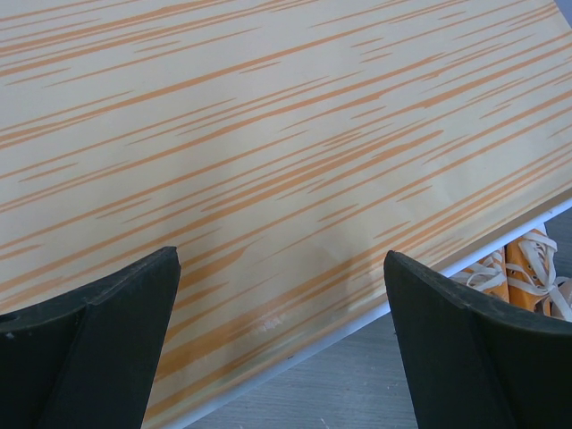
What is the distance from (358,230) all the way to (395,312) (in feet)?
0.16

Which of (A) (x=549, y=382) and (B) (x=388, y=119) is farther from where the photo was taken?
(B) (x=388, y=119)

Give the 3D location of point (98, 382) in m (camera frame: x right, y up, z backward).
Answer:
(-0.046, -0.040, -0.084)

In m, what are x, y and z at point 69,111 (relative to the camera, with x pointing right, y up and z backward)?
(-0.100, 0.048, -0.159)

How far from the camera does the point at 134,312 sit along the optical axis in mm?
104

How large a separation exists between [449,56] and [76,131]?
0.21m

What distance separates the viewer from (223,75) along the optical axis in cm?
17.9

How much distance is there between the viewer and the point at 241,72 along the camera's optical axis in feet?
0.60

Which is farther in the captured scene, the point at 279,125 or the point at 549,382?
the point at 279,125

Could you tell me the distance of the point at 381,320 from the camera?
49.7 centimetres

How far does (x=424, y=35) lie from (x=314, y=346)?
193 mm

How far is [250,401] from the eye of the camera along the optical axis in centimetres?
43.7

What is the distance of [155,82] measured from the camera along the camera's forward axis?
0.17 meters

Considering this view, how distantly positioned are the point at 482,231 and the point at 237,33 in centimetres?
17.0

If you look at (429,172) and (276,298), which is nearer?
(276,298)

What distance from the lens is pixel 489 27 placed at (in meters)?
0.23

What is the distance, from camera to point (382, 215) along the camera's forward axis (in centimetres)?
17.9

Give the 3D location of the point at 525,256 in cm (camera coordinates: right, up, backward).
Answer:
(35.1, -6.0, -50.7)

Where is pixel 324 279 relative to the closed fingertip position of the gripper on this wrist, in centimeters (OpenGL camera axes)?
(2.0, -1.3, -1.5)

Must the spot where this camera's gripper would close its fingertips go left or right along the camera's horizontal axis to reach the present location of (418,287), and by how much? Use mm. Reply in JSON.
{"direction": "right", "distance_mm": 45}

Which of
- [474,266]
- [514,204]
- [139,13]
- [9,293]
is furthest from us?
[474,266]

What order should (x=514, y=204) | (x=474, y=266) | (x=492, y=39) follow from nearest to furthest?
(x=514, y=204) < (x=492, y=39) < (x=474, y=266)

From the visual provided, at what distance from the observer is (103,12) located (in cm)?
17.3

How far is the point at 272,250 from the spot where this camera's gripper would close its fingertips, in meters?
0.01

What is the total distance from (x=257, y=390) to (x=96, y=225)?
36.7 centimetres

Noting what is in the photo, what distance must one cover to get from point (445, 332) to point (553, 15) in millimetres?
265

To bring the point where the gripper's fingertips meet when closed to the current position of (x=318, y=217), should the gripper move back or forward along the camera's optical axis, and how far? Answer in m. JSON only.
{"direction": "forward", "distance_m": 0.022}
